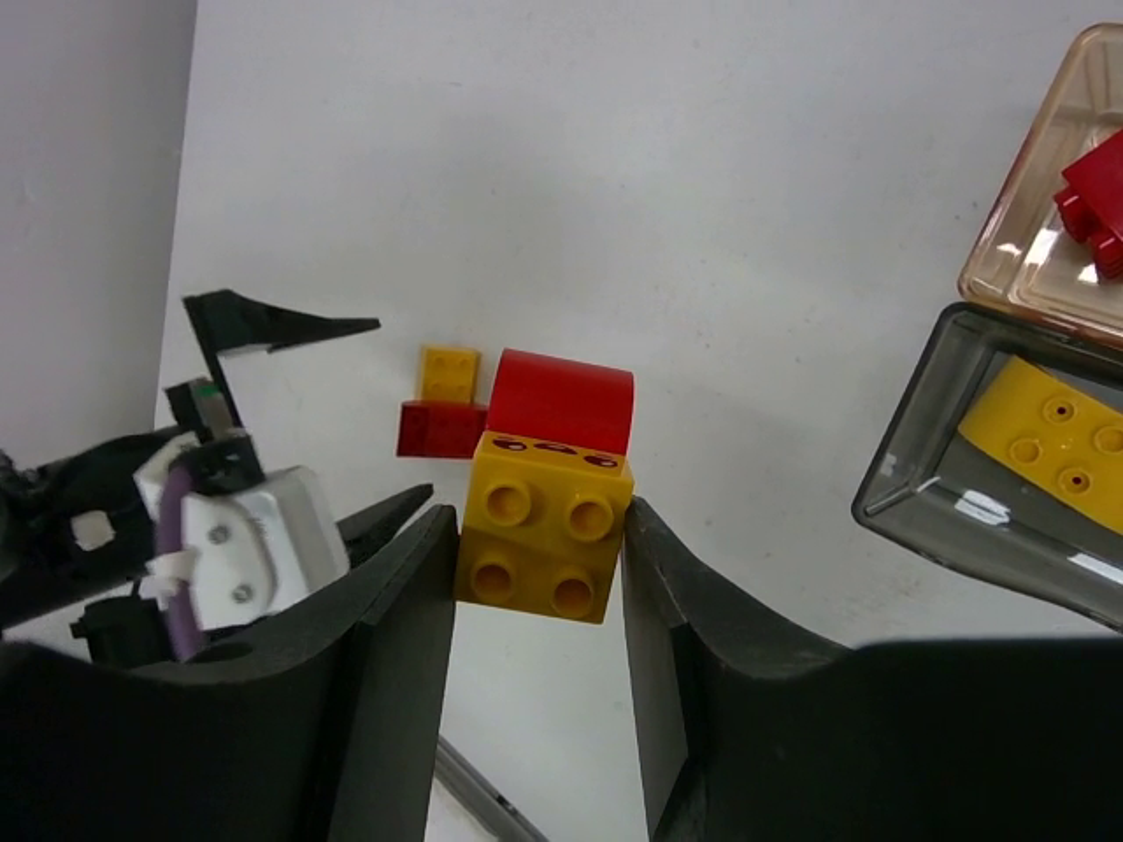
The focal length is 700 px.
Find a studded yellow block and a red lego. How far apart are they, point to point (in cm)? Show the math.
Studded yellow block: at (450, 369), depth ~ 42.5 cm
Red lego: at (439, 430), depth ~ 41.2 cm
Difference across the image ~ 3.8 cm
Depth difference = 42.5 - 41.2 = 1.3 cm
Distance = sqrt(difference across the image**2 + depth difference**2) = sqrt(3.8**2 + 1.3**2) = 4.0 cm
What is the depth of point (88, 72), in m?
0.682
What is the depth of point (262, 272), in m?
0.605
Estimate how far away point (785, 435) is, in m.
0.318
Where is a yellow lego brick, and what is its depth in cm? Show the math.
Location: (1030, 421)
Edge pixels: (1036, 485), (1088, 397)
Size in the image = sqrt((1088 - 1036)**2 + (485 - 397)**2) = 102 px
Actual size ~ 3.1 cm
Depth = focal length * actual size / size in the image = 700 * 3.1 / 102 = 21.3 cm
